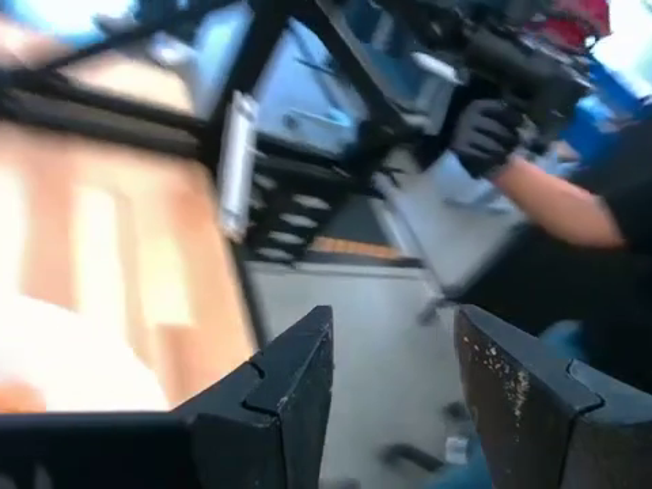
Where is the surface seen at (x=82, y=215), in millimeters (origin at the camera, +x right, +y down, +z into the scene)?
(-239, -29, 447)

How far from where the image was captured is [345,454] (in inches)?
53.25

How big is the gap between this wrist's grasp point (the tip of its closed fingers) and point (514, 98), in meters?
0.360

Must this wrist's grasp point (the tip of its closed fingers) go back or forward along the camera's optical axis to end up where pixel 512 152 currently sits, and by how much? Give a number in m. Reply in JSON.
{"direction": "forward", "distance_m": 0.300}

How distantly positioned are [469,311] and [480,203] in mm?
3259

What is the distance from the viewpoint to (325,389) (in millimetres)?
92

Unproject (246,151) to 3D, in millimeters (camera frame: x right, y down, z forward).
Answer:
(-94, -111, 535)

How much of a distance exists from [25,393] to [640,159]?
51.99 inches

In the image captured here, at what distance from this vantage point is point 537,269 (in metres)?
1.564

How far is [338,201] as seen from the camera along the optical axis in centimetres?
75.3

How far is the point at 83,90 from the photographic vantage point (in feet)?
1.755

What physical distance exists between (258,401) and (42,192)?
0.470 meters

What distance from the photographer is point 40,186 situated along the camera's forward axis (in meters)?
0.445

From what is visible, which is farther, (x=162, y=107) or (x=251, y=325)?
(x=162, y=107)

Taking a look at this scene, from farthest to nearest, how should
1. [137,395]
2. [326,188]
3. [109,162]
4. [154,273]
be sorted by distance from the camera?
[326,188], [109,162], [154,273], [137,395]

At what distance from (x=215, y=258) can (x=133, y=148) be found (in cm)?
18.3

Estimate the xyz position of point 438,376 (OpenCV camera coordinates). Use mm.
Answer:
(468, 551, 1794)

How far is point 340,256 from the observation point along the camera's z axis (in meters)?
1.994

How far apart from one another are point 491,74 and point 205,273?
344 mm

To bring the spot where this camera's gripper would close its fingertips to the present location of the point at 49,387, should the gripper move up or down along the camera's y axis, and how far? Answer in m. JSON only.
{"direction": "down", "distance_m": 0.070}

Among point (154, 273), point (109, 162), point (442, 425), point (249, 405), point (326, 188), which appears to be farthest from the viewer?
point (442, 425)

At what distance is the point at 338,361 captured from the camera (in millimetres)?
1580

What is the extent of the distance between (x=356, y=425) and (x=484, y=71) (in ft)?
4.239

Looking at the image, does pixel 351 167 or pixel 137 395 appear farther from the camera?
pixel 351 167

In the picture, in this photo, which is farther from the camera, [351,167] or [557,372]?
[351,167]

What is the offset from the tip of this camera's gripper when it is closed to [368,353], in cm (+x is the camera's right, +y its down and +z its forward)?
(14.9, 40.0, 157.0)

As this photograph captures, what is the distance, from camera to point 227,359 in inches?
16.35
